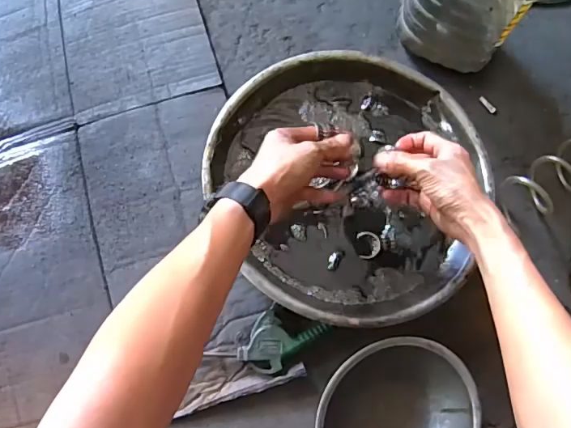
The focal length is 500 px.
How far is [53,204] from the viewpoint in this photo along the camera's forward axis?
0.57m

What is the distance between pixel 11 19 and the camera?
2.113 ft

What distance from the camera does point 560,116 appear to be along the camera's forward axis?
0.67 meters

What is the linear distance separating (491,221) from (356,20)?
1.381 feet

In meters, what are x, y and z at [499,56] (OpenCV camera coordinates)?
(0.329, -0.250, 0.692)

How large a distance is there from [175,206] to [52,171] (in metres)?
0.17

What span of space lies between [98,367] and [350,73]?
473 millimetres

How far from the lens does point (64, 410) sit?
0.21 metres

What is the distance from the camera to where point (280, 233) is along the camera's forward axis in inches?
21.55

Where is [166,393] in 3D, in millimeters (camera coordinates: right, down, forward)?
(-66, 99, 259)

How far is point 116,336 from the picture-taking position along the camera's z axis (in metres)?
0.26

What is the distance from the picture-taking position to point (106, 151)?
0.60 metres

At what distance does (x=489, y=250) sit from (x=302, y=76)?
12.32 inches

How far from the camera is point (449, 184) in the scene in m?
0.42

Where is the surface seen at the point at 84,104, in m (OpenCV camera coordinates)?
(-0.263, -0.153, 0.615)

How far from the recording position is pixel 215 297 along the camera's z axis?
1.081ft
